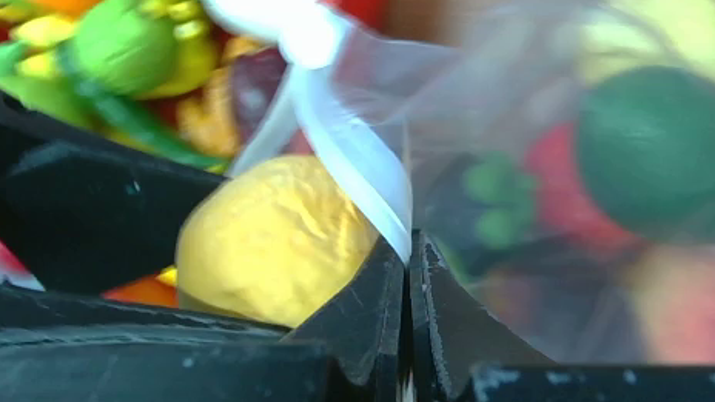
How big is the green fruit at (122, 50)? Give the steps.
Actual size ≈ 5.8 cm
Edges: (96, 80), (152, 17)
Size in the image = sqrt((152 - 96)^2 + (80 - 17)^2) = 84 px
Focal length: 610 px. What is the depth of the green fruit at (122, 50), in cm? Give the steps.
Depth = focal length * actual size / size in the image = 610 * 5.8 / 84 = 42.1 cm
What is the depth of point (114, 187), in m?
0.173
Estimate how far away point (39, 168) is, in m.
0.165
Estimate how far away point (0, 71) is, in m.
0.457
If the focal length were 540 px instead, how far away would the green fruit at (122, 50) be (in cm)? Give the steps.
Depth = focal length * actual size / size in the image = 540 * 5.8 / 84 = 37.3 cm
